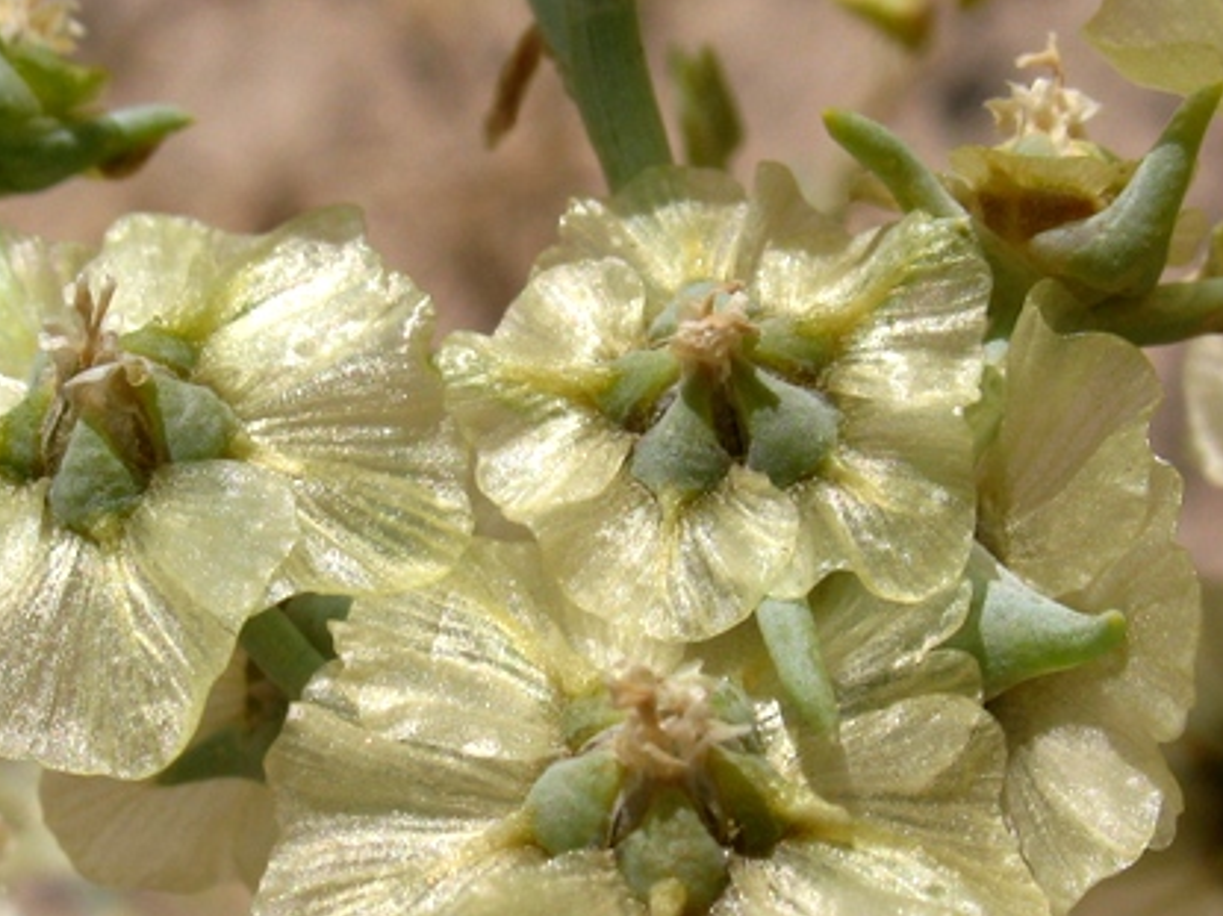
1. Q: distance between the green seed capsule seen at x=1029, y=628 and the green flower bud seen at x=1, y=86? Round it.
A string stretched from the green seed capsule seen at x=1029, y=628 to the green flower bud seen at x=1, y=86 would measure 2 centimeters.
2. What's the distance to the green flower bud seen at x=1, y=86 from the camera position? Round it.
The camera sees the green flower bud seen at x=1, y=86 at a depth of 7 centimeters.
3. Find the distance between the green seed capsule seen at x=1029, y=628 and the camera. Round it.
Judging by eye, the green seed capsule seen at x=1029, y=628 is 6 centimeters from the camera.
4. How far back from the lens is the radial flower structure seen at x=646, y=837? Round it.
The distance from the camera to the radial flower structure seen at x=646, y=837 is 6 centimeters.
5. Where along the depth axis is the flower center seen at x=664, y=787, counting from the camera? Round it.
Measured from the camera, the flower center seen at x=664, y=787 is 6 centimeters away.
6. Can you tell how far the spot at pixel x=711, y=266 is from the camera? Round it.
The photo places the spot at pixel x=711, y=266 at a depth of 6 centimeters.
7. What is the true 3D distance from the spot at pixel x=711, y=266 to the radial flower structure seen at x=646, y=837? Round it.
Measured in 3D, the distance from the spot at pixel x=711, y=266 to the radial flower structure seen at x=646, y=837 is 1 centimeter.
